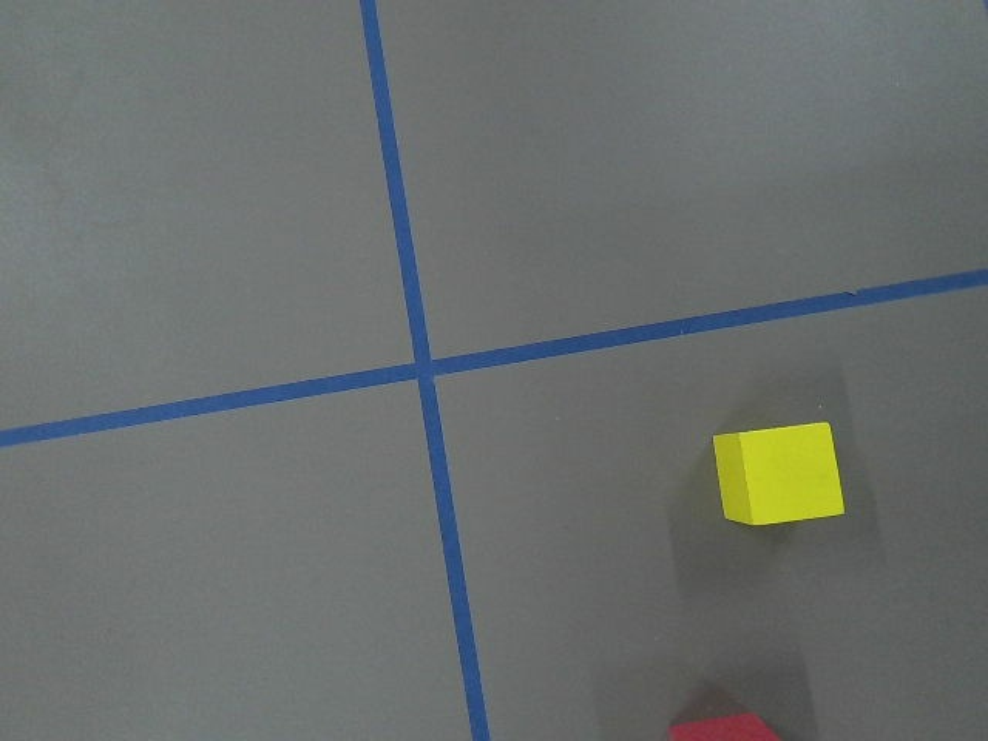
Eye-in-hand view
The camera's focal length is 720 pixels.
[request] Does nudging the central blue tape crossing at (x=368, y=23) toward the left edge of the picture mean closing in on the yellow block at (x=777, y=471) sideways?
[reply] No
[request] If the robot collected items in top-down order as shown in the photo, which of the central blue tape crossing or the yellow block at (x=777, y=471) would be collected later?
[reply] The yellow block
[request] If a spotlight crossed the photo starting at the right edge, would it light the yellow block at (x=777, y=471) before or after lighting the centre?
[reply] Before
